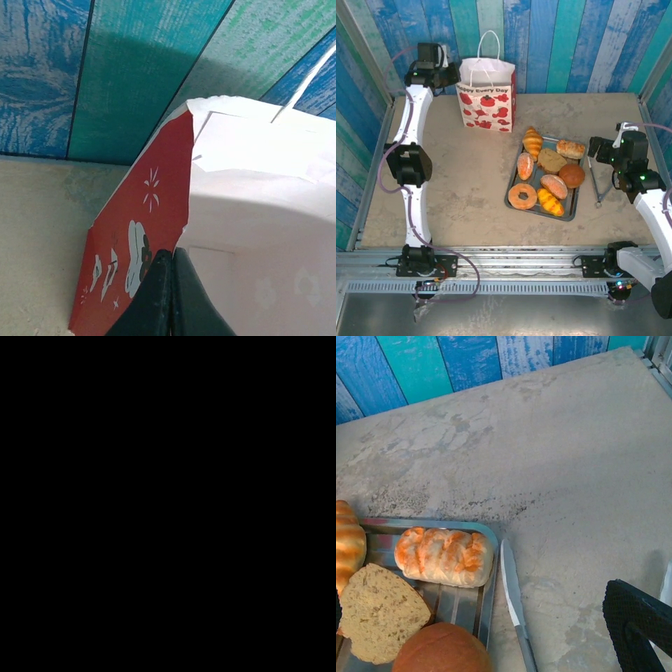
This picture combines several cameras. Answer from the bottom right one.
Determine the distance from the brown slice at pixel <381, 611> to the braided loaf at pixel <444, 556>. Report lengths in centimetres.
9.7 centimetres.
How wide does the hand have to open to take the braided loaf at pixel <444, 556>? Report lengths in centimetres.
5.9 centimetres.
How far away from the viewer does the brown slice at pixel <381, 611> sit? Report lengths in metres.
0.301 metres.
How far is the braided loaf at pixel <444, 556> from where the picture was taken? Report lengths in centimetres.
28.5 centimetres.
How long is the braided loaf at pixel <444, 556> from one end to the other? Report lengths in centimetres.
11.4 centimetres.
